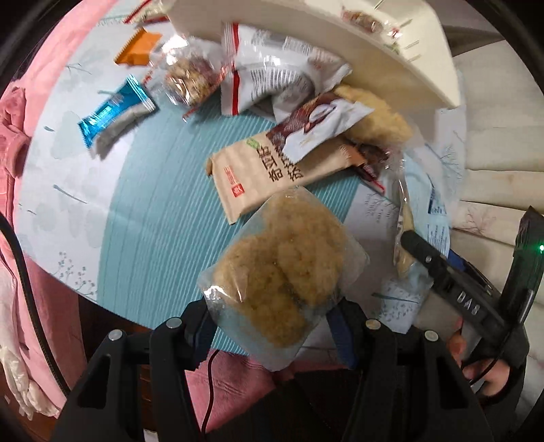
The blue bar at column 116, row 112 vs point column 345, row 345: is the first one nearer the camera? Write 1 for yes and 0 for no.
0
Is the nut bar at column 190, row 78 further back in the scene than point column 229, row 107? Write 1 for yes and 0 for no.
0
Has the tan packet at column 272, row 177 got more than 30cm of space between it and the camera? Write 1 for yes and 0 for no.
0
